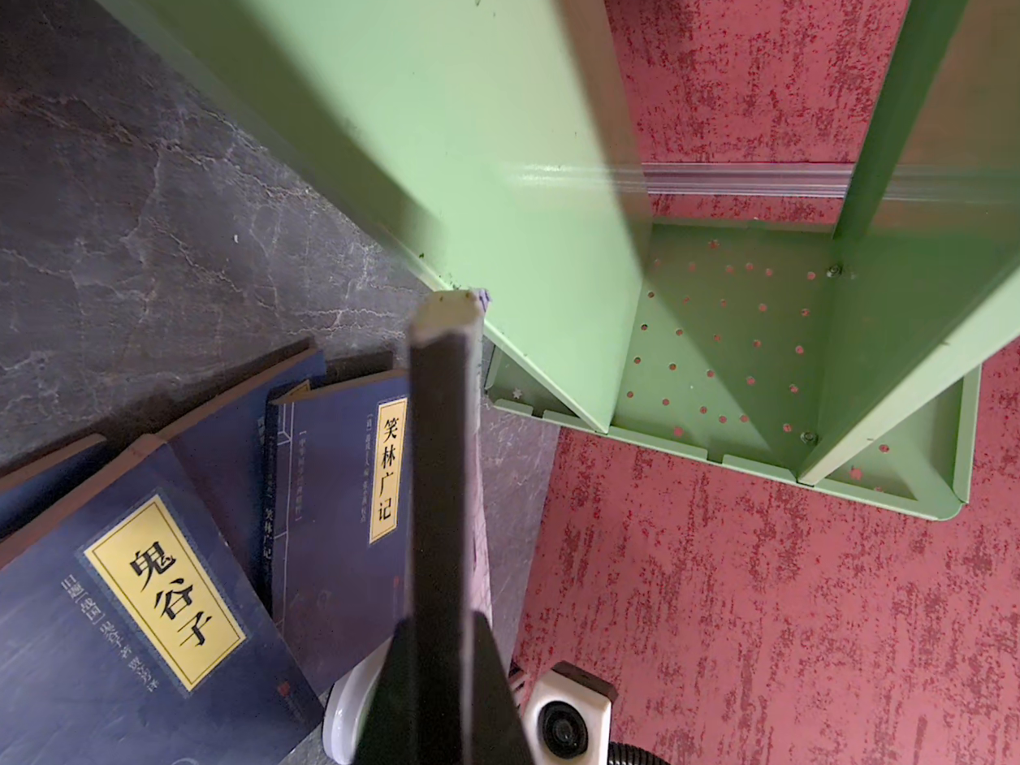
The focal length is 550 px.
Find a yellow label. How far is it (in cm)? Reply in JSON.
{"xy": [144, 562], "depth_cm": 22.2}
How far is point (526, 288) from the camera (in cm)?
27.5
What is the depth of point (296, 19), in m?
0.127
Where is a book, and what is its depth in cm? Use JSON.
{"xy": [339, 534], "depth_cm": 34.2}
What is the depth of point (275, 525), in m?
0.293
